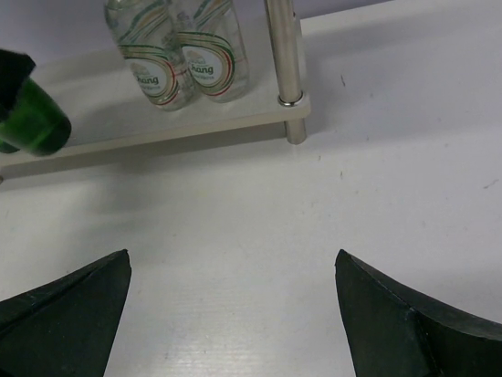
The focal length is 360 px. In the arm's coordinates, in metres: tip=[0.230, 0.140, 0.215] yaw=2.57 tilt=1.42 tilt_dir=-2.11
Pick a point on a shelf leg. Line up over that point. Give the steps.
Shelf leg: pixel (289, 68)
Where the gripper would land: (297, 355)
Offset right in the image ~ 0.025 m (measured parallel to the ground, though from here the point appears left of the landing spot)
Offset up in the image ~ 0.251 m
Image right, in the arm's axes = (cos(yaw), sin(yaw)) = (cos(2.57), sin(2.57)) = (-0.841, 0.541)
Image up, in the arm's axes = (-sin(yaw), cos(yaw)) = (-0.541, -0.841)
Move = offset right * image right + offset up * image up = 0.025 * (-0.841, 0.541) + 0.251 * (-0.541, -0.841) = (-0.157, -0.198) m
Target = tip + move = (0.230, 0.140) + (-0.157, -0.198) = (0.073, -0.058) m
Distance to move = sqrt((-0.157)**2 + (-0.198)**2) = 0.253 m
Lined up before moving (within 0.02 m)? 0.253 >= 0.02, so no
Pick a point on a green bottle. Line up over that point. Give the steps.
Green bottle: pixel (36, 128)
Where the gripper would land: (297, 355)
Offset right in the image ~ -0.232 m
Offset up in the image ~ 0.203 m
Image right, in the arm's axes = (cos(yaw), sin(yaw)) = (cos(2.57), sin(2.57)) = (-0.841, 0.541)
Image up, in the arm's axes = (-sin(yaw), cos(yaw)) = (-0.541, -0.841)
Move = offset right * image right + offset up * image up = -0.232 * (-0.841, 0.541) + 0.203 * (-0.541, -0.841) = (0.085, -0.296) m
Target = tip + move = (0.230, 0.140) + (0.085, -0.296) = (0.315, -0.156) m
Distance to move = sqrt(0.085**2 + (-0.296)**2) = 0.308 m
Lined up before moving (within 0.02 m)? 0.308 >= 0.02, so no
